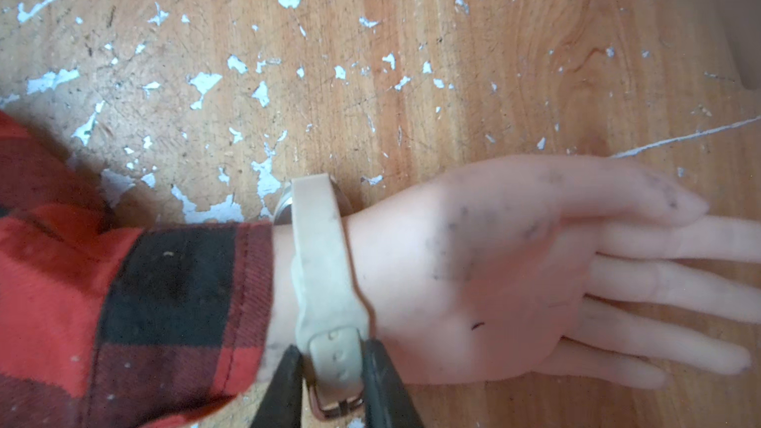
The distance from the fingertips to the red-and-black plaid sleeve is 7 cm.
